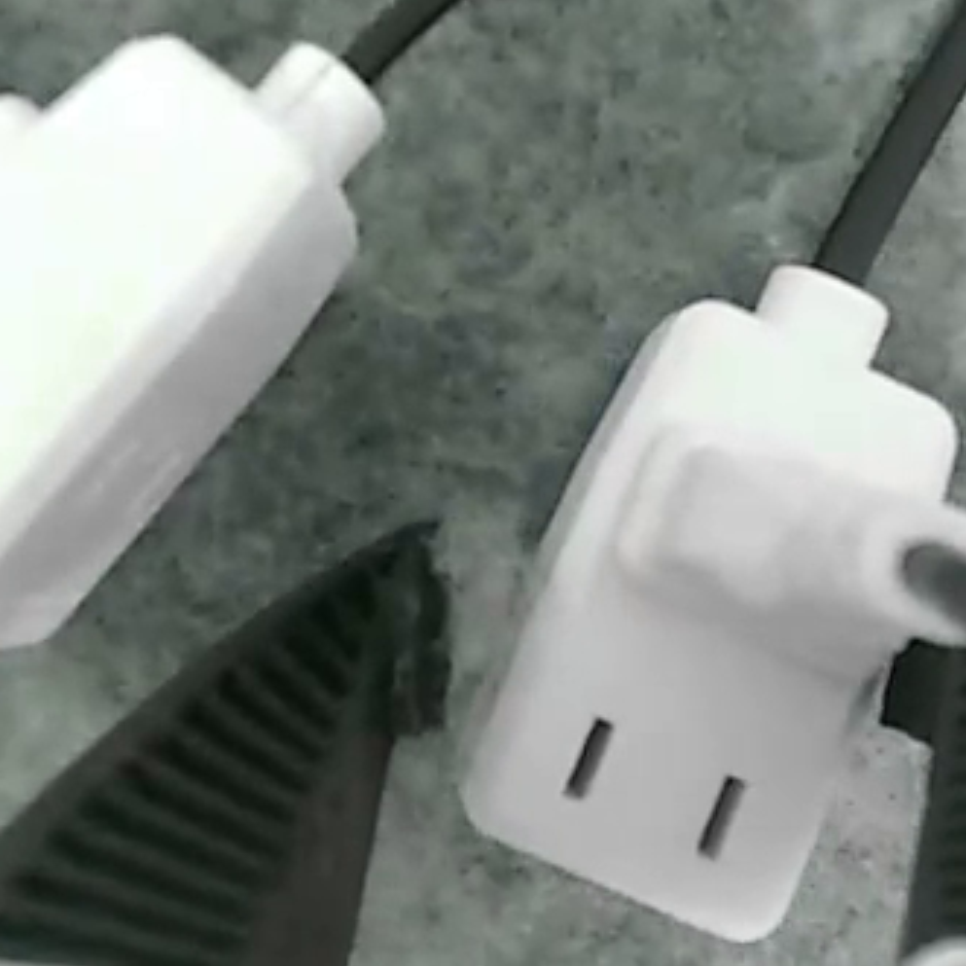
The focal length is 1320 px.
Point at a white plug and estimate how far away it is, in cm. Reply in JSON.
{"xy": [719, 620], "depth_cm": 10.6}
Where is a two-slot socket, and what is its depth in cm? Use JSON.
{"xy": [596, 745], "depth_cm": 10.8}
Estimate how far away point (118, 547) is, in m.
0.12
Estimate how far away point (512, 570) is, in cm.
13.3
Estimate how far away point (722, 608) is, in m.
0.10
